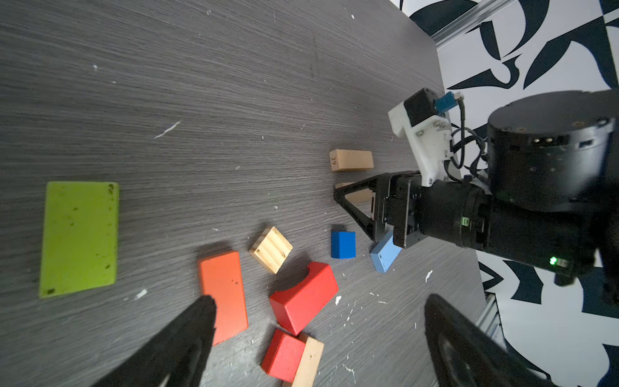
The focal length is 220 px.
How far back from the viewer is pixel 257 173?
22.0cm

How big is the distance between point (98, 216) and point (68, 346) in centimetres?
7.2

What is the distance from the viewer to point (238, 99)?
0.220m

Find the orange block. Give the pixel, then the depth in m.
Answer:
(222, 294), 0.169 m

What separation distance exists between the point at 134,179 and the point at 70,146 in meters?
0.037

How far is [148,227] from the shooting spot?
159mm

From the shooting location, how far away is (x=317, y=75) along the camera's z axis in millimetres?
299

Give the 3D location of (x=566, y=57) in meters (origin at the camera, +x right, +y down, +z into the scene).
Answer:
(0.576, -0.274, 0.496)

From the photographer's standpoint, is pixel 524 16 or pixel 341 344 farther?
pixel 524 16

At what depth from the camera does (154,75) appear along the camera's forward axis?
0.177 m

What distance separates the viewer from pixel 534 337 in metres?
0.559

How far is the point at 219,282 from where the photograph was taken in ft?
0.555

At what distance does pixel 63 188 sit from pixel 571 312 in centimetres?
88.4

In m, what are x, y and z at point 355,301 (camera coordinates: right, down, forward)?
(0.050, 0.140, 0.278)

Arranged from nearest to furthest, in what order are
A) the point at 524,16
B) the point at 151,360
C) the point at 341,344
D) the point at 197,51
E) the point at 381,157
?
the point at 151,360 → the point at 197,51 → the point at 341,344 → the point at 381,157 → the point at 524,16

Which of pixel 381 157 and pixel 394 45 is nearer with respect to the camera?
pixel 381 157

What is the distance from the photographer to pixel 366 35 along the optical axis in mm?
398

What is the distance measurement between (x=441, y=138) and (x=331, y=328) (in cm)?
22.6
